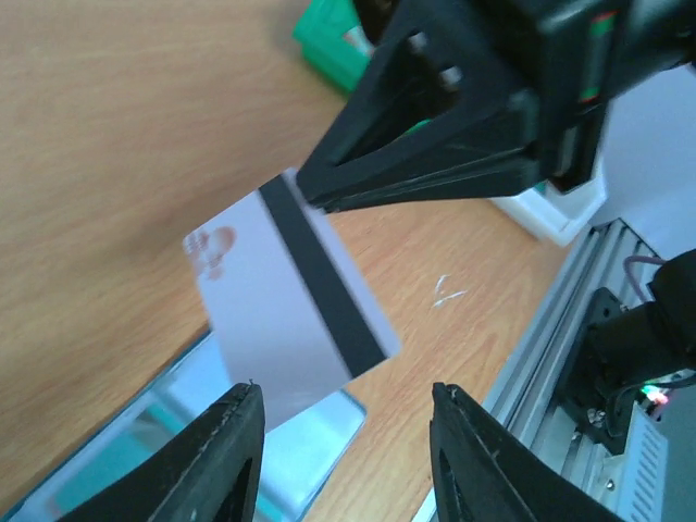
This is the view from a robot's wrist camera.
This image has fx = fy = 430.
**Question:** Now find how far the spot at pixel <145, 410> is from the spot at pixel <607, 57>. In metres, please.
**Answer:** 0.227 metres

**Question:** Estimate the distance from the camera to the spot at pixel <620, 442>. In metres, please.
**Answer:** 0.351 metres

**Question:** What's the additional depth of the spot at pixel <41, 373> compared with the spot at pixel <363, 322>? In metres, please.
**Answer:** 0.071 metres

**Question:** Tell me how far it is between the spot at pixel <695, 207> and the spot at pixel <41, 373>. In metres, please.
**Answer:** 0.744 metres

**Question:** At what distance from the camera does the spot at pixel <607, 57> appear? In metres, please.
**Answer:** 0.113 metres

